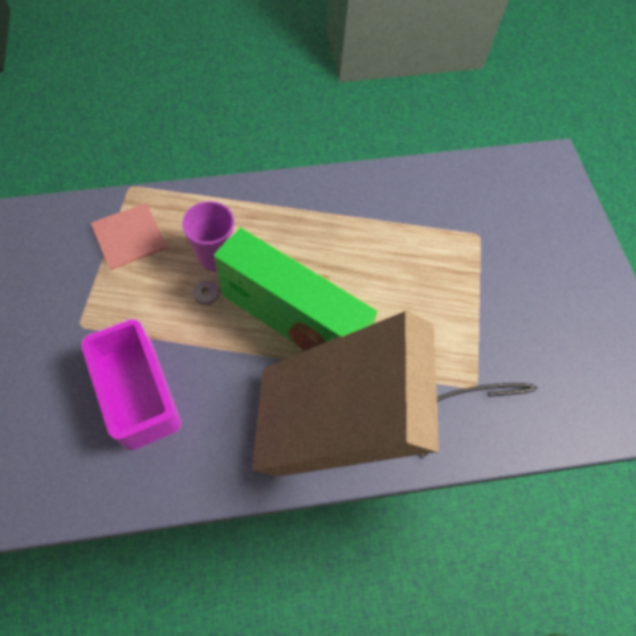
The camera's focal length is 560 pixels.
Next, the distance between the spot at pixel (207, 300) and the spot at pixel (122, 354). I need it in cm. 13.9
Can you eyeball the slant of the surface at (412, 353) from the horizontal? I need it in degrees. 35
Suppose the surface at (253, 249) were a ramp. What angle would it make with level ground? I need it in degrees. 0
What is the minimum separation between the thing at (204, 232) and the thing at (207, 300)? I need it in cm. 1.9
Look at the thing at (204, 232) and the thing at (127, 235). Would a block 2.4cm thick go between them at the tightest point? yes
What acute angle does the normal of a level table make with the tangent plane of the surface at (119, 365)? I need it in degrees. 90
